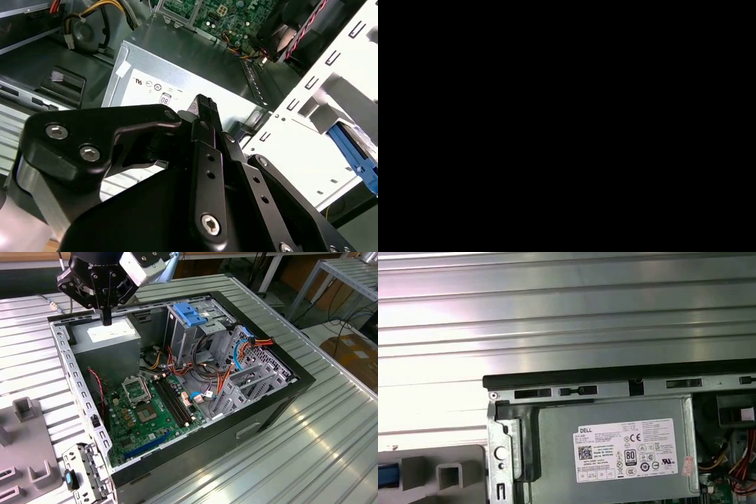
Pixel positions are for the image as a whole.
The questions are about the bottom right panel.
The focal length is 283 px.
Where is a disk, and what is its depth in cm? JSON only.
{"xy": [383, 475], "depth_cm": 30.2}
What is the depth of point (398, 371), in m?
0.37
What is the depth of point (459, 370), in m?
0.38
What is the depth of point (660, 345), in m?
0.38
